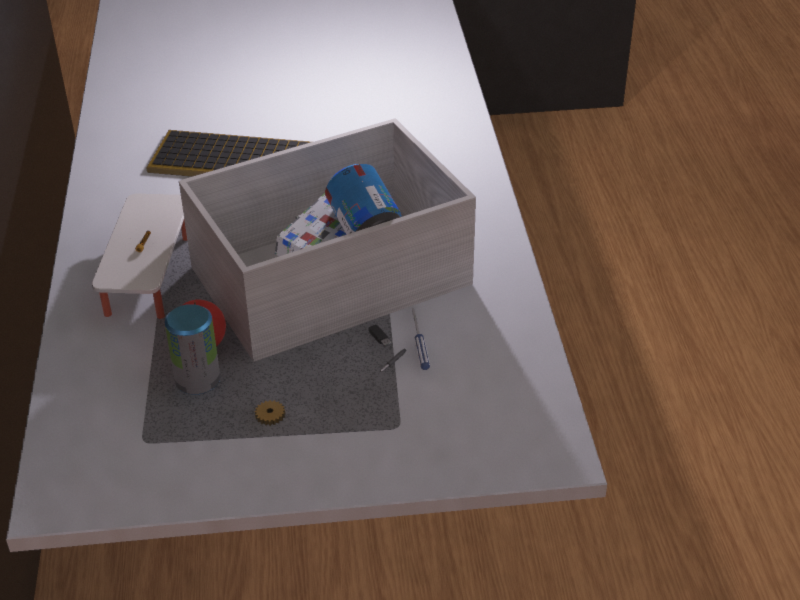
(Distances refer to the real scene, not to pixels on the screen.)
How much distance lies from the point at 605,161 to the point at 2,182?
5.519ft

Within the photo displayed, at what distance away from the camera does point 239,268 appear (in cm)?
172.4

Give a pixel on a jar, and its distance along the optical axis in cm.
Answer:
(360, 198), 181.4 cm

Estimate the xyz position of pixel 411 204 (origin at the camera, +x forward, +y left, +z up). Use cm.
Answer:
(205.6, -1.9, 16.1)

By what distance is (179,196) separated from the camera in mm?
2028

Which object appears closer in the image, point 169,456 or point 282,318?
point 169,456

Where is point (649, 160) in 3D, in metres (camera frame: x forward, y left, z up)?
(3.311, -0.676, 0.378)

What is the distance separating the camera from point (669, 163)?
329.9cm

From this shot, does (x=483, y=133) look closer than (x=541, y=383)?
No

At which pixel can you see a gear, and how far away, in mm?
[270,413], 1725 mm

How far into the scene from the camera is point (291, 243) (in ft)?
5.981

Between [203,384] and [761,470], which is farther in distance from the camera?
[761,470]

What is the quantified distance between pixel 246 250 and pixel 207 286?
0.115 metres

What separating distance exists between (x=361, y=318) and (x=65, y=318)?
463mm

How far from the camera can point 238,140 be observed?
226.4 cm

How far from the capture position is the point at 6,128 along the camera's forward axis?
90.45 inches

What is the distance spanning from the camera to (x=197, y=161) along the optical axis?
7.262 feet

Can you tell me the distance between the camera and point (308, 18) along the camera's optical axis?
2674 mm

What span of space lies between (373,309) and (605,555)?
74.9 cm
